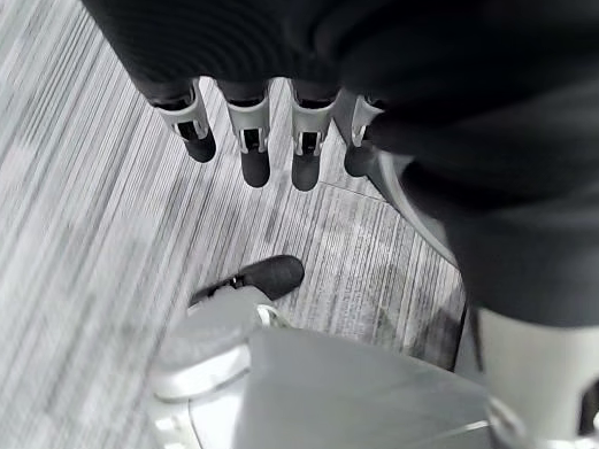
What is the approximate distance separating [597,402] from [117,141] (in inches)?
24.08

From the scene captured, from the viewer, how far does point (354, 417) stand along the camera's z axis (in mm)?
163

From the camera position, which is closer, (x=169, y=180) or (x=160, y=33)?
(x=160, y=33)

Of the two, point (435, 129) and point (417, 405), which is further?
point (417, 405)

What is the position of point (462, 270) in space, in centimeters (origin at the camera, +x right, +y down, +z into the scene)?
(3.8, 1.1, 8.4)

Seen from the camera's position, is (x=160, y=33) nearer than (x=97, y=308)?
Yes

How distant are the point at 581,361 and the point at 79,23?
0.749 m

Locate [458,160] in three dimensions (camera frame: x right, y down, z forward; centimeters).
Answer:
(3.0, -1.2, 6.9)

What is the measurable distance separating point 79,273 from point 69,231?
0.064 m

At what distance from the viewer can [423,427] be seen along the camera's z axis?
14.9 centimetres

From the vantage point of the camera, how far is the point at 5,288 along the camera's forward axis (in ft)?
1.589

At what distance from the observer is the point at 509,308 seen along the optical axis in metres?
0.078

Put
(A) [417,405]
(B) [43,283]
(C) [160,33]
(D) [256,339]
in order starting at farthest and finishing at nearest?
(B) [43,283] → (D) [256,339] → (A) [417,405] → (C) [160,33]

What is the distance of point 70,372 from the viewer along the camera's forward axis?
0.481 m

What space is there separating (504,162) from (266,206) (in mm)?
524

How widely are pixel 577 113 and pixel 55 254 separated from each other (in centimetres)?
59.5

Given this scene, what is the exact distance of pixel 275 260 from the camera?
20.95 inches

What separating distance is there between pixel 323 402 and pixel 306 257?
1.315ft

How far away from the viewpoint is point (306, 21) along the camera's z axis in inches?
2.55

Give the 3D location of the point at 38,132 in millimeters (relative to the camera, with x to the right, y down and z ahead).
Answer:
(-391, -138, 530)

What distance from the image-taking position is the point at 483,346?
0.090 m

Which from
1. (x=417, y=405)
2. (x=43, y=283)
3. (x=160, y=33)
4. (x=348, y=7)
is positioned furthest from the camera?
(x=43, y=283)

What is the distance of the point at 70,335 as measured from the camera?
488 millimetres
